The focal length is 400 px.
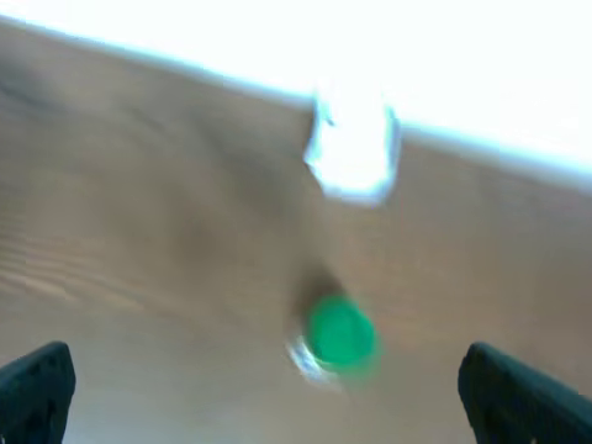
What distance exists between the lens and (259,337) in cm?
45.1

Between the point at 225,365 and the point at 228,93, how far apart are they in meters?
0.38

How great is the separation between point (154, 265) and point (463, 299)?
1.341 ft

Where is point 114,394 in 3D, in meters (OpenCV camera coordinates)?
(-0.181, 0.171, 0.382)

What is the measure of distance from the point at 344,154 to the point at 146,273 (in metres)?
0.28

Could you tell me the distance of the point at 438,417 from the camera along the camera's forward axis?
482 millimetres

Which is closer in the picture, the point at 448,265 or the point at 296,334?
the point at 296,334

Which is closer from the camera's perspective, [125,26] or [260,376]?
[260,376]

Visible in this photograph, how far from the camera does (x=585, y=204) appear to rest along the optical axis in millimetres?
727

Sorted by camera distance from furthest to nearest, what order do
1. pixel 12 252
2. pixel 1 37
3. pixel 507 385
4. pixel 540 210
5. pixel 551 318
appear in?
pixel 540 210, pixel 551 318, pixel 1 37, pixel 12 252, pixel 507 385

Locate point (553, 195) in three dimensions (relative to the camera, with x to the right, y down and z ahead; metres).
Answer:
(0.434, -0.045, 0.709)

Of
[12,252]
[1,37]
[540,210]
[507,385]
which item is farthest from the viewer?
[540,210]

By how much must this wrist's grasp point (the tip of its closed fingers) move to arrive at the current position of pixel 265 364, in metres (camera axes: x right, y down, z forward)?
(-0.026, 0.124, 0.347)

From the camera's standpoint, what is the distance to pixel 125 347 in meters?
0.40

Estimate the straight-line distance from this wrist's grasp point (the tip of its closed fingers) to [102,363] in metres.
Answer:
0.37

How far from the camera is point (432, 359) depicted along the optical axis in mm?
510

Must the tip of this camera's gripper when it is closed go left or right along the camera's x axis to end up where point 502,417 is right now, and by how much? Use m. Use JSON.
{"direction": "right", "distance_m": 0.050}

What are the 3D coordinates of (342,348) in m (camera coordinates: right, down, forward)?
(0.044, 0.123, 0.392)

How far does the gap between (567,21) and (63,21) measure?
62.6cm

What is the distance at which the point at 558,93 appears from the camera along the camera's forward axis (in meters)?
0.58

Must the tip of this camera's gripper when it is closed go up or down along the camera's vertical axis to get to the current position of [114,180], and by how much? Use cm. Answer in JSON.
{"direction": "up", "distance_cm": 8.4}

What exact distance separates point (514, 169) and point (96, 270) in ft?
2.19

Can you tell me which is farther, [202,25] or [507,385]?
[202,25]

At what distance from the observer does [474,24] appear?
0.49 m

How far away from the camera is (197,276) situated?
0.46m

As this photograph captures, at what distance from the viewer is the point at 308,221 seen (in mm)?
533

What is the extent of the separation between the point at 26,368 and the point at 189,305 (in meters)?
0.38
